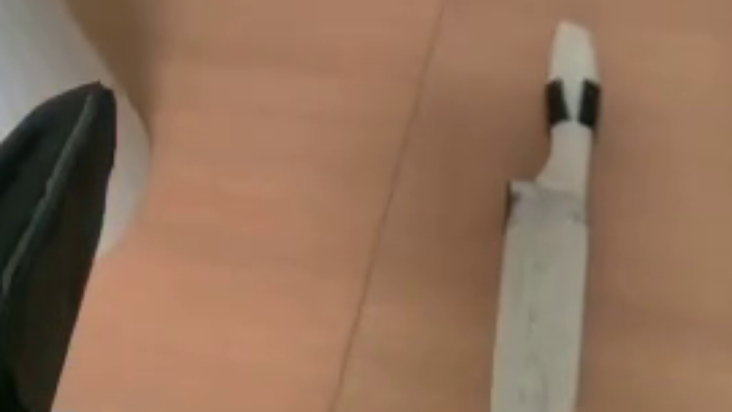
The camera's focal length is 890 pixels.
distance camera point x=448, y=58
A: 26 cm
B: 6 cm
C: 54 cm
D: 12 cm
C
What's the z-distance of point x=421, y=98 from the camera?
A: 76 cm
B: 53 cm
B
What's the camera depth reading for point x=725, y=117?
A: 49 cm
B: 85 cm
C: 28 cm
A
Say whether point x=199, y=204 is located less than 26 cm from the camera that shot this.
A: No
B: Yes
A
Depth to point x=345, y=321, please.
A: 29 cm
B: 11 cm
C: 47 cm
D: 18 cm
C
